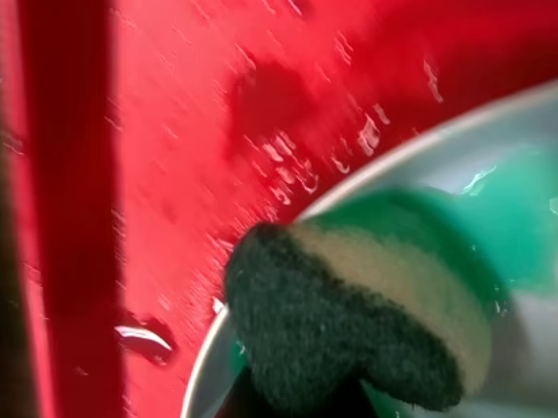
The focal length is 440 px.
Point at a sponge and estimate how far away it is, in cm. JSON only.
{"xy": [358, 283], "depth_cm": 7.1}
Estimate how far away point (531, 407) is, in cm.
8.9
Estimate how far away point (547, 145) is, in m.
0.073
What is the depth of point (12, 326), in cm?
12.4
